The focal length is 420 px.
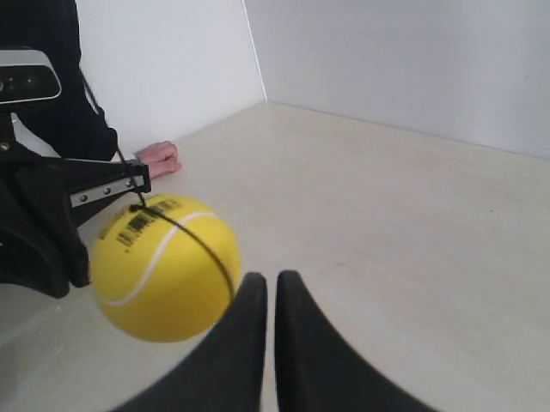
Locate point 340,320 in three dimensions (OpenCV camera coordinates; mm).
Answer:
(62, 124, 397)

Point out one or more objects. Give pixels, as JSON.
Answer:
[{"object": "tennis ball", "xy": [164, 267]}]

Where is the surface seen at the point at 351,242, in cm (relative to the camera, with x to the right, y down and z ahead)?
(9.2, 6.4, 49.8)

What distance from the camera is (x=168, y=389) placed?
65mm

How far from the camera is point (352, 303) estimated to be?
0.41 m

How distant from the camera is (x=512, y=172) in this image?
1.817 ft

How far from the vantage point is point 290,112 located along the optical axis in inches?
38.40

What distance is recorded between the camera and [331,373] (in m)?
0.07

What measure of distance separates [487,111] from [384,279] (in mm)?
320

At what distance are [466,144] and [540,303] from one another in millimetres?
332

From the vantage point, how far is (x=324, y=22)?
80.1cm

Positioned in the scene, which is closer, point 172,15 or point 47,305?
point 47,305

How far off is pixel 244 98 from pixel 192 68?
0.16 meters

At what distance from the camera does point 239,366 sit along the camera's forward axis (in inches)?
2.82

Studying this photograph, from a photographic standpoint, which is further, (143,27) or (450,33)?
(143,27)

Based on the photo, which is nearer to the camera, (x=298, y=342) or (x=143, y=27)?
(x=298, y=342)

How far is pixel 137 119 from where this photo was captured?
2.977ft

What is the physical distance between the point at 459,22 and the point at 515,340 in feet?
1.39
